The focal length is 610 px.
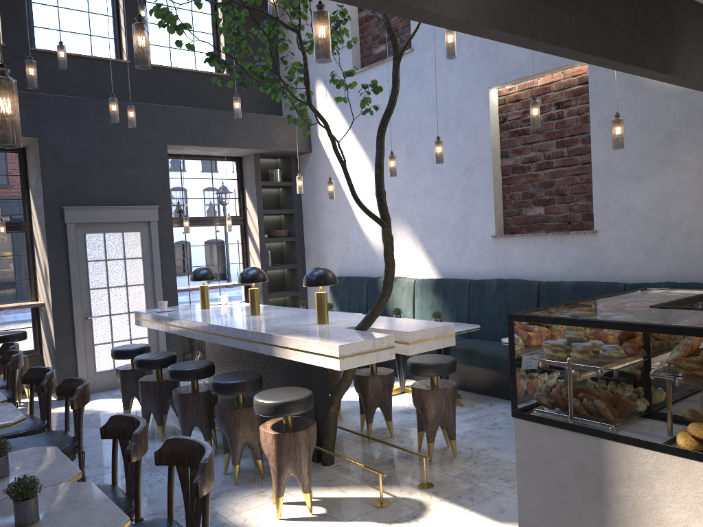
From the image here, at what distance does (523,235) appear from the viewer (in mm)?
6288

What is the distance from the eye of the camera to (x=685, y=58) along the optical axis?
3.65 meters

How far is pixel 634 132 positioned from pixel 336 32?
2873 millimetres

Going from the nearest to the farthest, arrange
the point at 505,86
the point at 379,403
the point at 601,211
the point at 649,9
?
the point at 649,9
the point at 379,403
the point at 601,211
the point at 505,86

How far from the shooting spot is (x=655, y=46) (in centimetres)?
342

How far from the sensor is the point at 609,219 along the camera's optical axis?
5.58m

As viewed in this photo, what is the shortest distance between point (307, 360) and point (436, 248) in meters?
3.84

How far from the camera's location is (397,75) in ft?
13.0

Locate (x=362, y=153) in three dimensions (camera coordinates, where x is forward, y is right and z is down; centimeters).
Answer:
(826, 14, -157)

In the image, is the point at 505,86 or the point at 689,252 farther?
the point at 505,86

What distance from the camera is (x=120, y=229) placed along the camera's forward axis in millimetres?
7429

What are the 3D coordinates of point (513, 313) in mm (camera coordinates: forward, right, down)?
(2599, 693, 191)

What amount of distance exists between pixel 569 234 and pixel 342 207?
11.9 ft

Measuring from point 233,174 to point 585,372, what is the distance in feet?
24.9

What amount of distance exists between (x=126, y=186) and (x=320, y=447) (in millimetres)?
4516

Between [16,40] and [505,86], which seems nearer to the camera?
[505,86]

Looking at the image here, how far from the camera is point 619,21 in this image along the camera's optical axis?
10.4ft

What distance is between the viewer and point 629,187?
5406 mm

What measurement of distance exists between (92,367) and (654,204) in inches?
247

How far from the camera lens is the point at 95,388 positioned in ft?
23.8

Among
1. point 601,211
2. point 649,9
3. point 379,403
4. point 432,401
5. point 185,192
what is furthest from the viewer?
point 185,192

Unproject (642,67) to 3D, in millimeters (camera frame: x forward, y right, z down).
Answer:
(3333, 1596, -1105)
